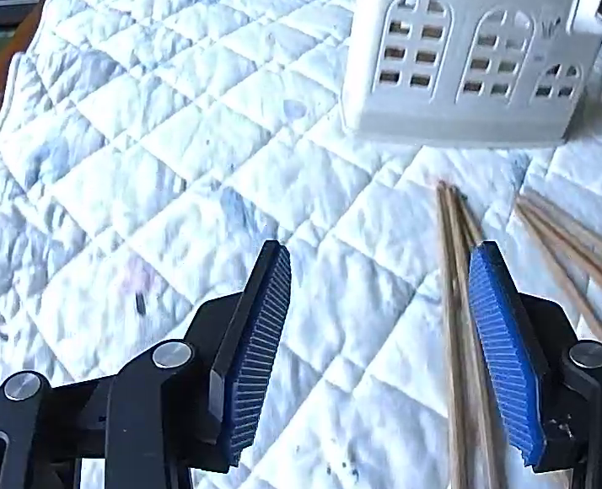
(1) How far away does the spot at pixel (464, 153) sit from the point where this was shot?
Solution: 0.373 metres
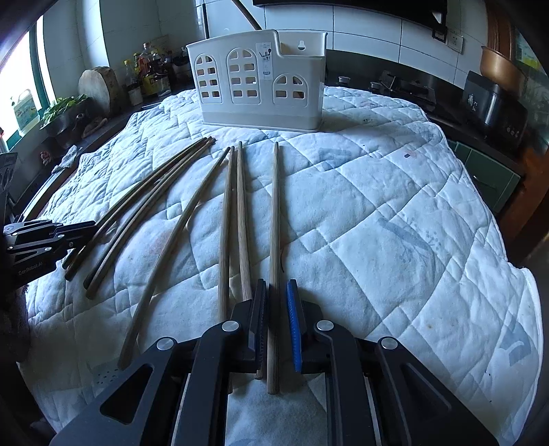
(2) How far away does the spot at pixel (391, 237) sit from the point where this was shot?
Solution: 0.145 metres
